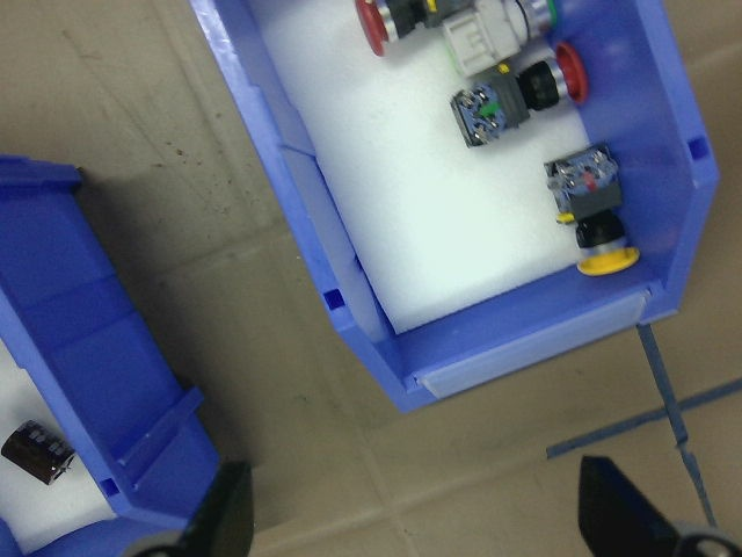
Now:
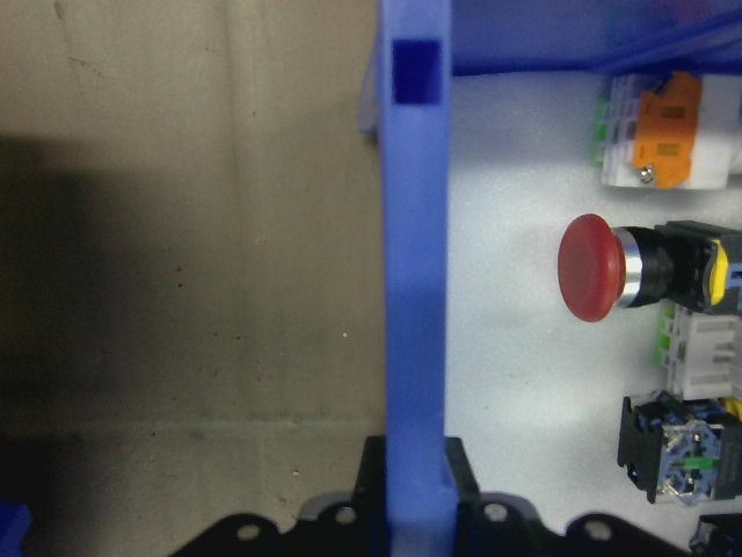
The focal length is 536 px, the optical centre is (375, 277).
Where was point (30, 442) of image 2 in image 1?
[139, 298]
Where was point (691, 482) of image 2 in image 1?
[494, 123]
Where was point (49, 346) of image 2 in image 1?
[128, 231]
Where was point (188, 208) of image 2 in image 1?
[171, 113]
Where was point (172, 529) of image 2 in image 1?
[241, 326]
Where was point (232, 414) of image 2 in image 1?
[246, 233]
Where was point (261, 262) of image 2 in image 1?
[224, 129]
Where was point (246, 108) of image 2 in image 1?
[179, 41]
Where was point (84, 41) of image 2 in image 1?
[83, 43]
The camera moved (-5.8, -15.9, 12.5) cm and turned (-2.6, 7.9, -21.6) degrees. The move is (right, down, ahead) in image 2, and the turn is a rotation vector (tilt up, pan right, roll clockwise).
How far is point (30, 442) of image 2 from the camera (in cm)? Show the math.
Match in image 1: (139, 298)
Lens distortion: small
Corrected for the turn = (139, 298) rotated by (2.6, -7.9, 21.6) degrees = (60, 165)
Parallax in y = 165 - 442 = -277 px
Pixels from centre = 165 - 277 = -112 px
Depth = (focal length * move down - pixels from centre * move ahead) / parallax = (536 * (-15.9) - (-112) * 12.5) / (-277) = (-8522.4 - (-1400)) / (-277) = -7122.4 / (-277) = 25.7 cm
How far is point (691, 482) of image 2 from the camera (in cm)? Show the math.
Match in image 1: (494, 123)
Lens distortion: small
Corrected for the turn = (494, 123) rotated by (2.6, -7.9, 21.6) degrees = (473, 142)
Parallax in y = 142 - 482 = -340 px
Pixels from centre = 142 - 277 = -135 px
Depth = (focal length * move down - pixels from centre * move ahead) / parallax = (536 * (-15.9) - (-135) * 12.5) / (-340) = (-8522.4 - (-1687.5)) / (-340) = -6834.9 / (-340) = 20.1 cm
